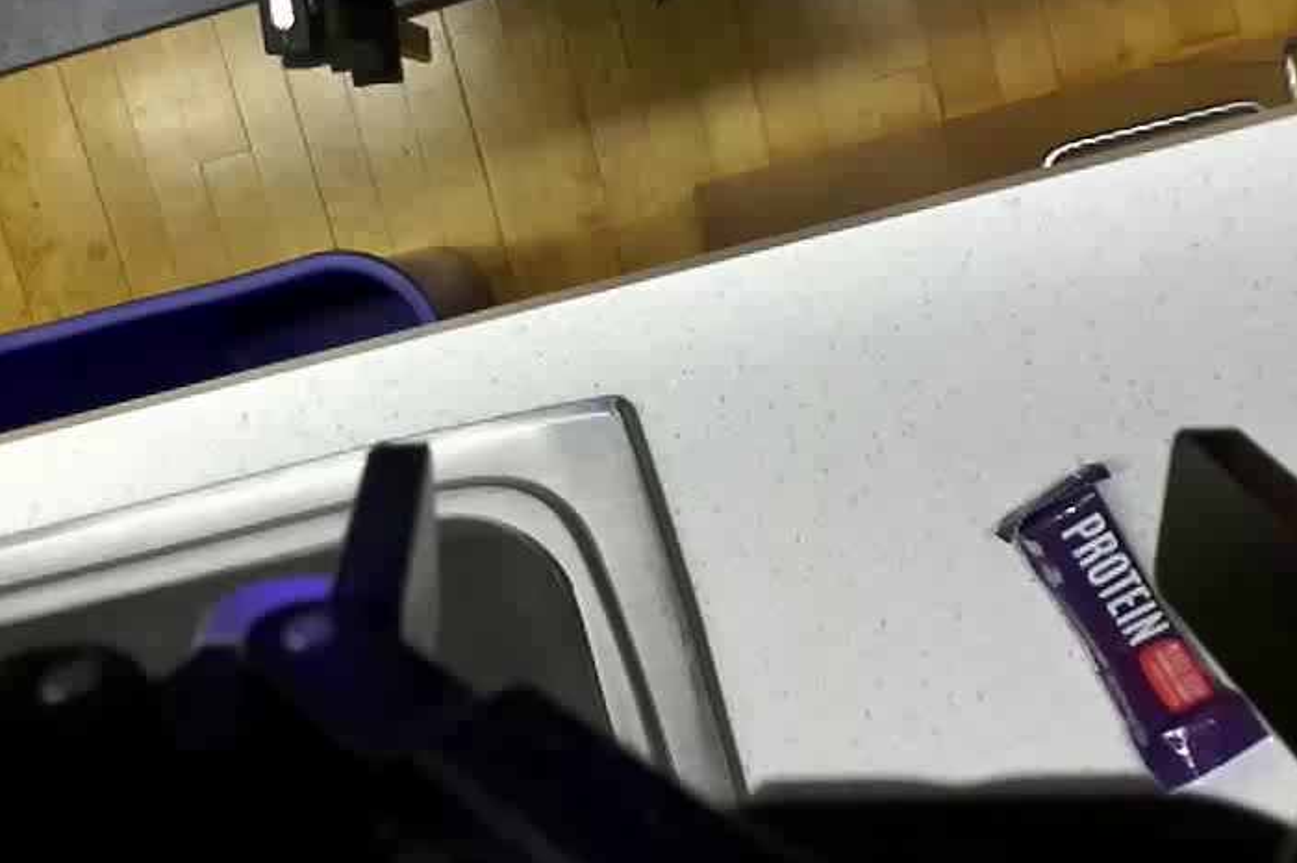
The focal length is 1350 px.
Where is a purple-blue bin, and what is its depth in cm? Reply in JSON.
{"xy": [321, 300], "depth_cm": 96.5}
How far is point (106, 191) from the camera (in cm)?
145.4
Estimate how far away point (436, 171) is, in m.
1.421
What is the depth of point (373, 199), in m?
1.432
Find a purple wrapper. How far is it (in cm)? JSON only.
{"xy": [1194, 726], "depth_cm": 55.5}
